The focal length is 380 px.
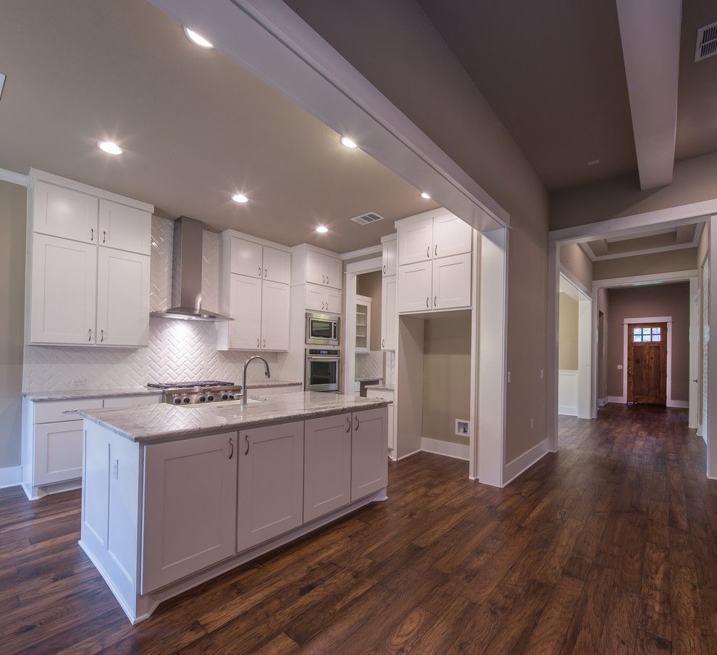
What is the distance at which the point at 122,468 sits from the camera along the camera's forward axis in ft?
6.05

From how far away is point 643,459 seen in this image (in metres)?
4.50

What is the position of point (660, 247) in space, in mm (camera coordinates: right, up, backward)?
(5203, 1380, -6523)

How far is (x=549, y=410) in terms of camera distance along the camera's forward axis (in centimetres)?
477

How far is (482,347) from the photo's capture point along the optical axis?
12.0ft

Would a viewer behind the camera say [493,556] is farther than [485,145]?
No

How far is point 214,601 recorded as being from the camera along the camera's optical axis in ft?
6.08

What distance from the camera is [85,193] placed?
361cm

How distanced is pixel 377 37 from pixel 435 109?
626mm

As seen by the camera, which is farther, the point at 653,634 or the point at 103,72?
the point at 103,72

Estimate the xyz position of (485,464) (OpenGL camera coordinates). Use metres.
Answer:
(1.21, -1.30, -3.59)

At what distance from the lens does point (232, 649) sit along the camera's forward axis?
1.56 metres

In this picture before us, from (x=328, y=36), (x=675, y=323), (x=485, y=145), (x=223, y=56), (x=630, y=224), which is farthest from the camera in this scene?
(x=675, y=323)

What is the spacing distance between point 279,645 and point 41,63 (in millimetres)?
3166

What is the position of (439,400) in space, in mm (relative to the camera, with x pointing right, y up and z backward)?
(1002, -895, -4652)

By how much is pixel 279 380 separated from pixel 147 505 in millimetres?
3794

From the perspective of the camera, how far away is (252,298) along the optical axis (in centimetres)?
507

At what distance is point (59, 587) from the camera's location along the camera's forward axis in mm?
1952

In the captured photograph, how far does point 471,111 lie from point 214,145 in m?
1.95

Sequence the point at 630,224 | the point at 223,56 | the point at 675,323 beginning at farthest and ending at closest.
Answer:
the point at 675,323 → the point at 630,224 → the point at 223,56

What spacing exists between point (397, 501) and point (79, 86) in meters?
3.60

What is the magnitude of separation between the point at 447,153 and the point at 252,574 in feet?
9.11

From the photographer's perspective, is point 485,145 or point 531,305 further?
point 531,305
